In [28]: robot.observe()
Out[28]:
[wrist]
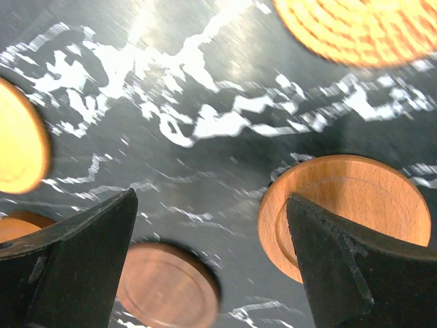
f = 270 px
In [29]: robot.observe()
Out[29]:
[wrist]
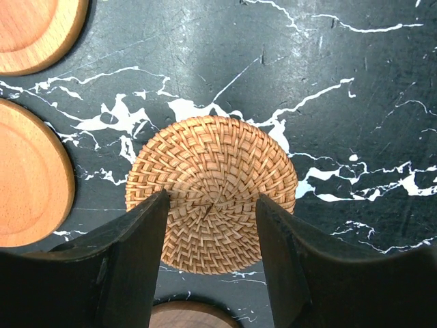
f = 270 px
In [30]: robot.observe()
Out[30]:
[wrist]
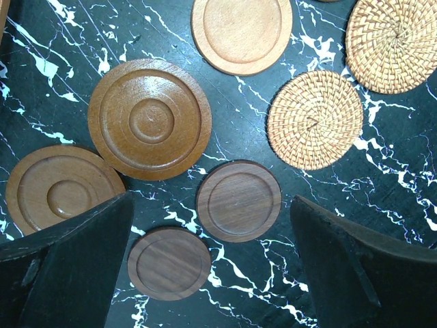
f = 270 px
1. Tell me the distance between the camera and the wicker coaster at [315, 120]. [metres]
0.263
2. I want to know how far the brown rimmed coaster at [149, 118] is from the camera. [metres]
0.244
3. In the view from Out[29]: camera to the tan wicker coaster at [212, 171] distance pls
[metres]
0.145
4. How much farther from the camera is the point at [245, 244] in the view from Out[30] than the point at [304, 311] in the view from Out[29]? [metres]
0.229
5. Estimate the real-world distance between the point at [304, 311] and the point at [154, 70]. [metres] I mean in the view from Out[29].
0.122
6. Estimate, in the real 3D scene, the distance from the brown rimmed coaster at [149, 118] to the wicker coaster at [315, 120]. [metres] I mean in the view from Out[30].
0.159
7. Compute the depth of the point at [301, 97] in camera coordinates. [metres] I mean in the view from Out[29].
0.140
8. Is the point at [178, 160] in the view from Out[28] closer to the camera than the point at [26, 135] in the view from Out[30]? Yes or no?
yes
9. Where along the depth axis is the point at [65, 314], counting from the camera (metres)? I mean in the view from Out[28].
0.082
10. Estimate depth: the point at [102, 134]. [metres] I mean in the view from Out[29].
0.146
